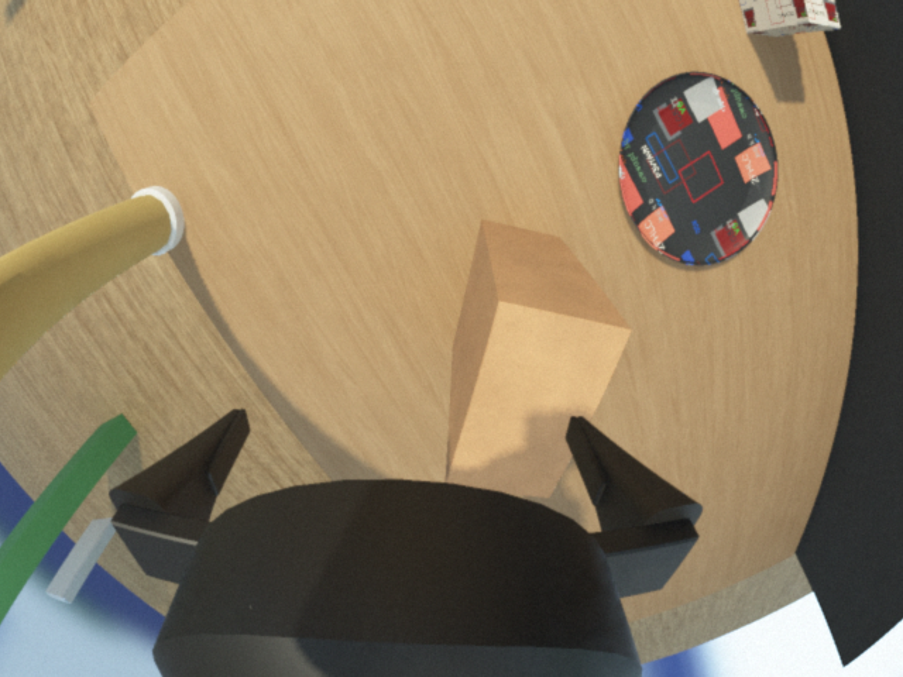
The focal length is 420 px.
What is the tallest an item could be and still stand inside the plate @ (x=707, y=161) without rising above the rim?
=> ~1.4 cm
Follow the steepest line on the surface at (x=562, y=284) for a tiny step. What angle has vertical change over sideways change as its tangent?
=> ~90 degrees
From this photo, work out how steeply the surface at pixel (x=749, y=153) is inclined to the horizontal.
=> ~6 degrees
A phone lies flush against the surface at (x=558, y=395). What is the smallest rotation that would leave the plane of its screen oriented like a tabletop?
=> ~0 degrees
